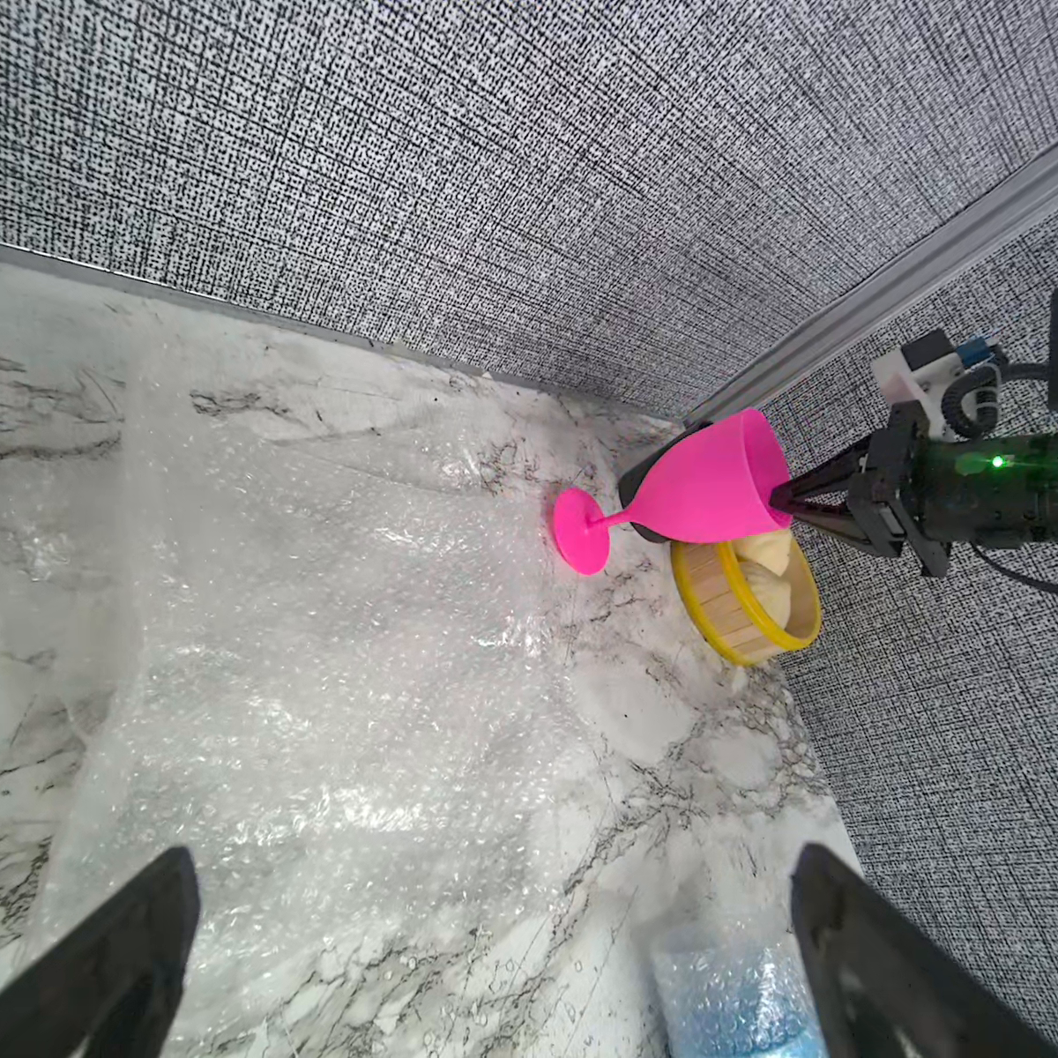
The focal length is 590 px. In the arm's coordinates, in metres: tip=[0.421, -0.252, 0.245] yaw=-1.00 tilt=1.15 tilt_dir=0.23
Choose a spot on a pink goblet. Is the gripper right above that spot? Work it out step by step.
Pink goblet: pixel (706, 486)
Going straight down, the gripper lands at: (158, 919)
Error right in the image ≈ 0.264 m
Error up in the image ≈ 0.245 m
Image right, in the arm's axes = (cos(yaw), sin(yaw)) = (cos(-1.00), sin(-1.00)) = (0.540, -0.841)
Image up, in the arm's axes = (-sin(yaw), cos(yaw)) = (0.841, 0.540)
Move = error right × image right + error up × image up = 0.264 × (0.540, -0.841) + 0.245 × (0.841, 0.540) = (0.349, -0.090) m
Target = tip + move = (0.421, -0.252) + (0.349, -0.090) = (0.770, -0.342) m
Length of the move = √(0.349² + (-0.090)²) = 0.360 m
Lined up (within 0.02 m)? 0.360 ≥ 0.02, so no
